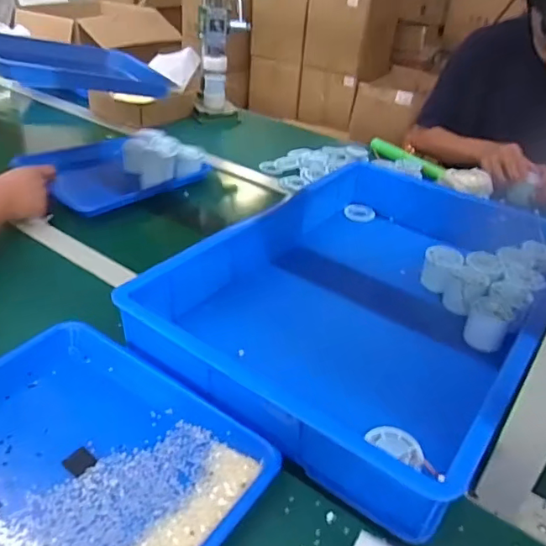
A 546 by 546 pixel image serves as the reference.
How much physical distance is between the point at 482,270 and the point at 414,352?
0.23 meters

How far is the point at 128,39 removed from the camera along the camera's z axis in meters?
2.25

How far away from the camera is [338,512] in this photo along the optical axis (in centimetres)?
48.9

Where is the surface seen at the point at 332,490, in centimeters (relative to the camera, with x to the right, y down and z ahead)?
(5.6, 20.7, 50.0)

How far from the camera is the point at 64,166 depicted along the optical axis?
3.332 ft

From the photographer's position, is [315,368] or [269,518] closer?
[269,518]

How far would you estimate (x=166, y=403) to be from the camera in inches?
22.69

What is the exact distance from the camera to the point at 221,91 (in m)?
1.39

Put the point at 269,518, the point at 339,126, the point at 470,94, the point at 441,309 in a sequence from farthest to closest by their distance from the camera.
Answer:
the point at 339,126
the point at 470,94
the point at 441,309
the point at 269,518

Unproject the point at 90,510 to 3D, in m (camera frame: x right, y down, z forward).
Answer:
(-0.167, 0.216, 0.473)

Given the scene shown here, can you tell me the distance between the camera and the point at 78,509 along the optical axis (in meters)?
0.47

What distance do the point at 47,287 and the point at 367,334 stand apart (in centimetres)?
45.4

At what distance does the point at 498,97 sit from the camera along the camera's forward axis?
1.30m

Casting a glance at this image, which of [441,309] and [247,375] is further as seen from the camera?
[441,309]

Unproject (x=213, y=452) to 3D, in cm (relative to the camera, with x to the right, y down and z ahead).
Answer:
(-6.1, 18.3, 53.2)

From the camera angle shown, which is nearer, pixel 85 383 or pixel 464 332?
pixel 85 383

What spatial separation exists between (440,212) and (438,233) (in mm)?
40

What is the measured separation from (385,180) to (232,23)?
2.187 ft

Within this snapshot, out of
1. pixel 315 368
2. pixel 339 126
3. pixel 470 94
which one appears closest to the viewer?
pixel 315 368

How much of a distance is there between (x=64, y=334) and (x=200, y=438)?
0.730 feet

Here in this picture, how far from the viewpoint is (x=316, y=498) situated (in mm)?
502

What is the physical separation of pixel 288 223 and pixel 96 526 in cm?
53.7

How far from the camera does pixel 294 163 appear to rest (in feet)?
3.80
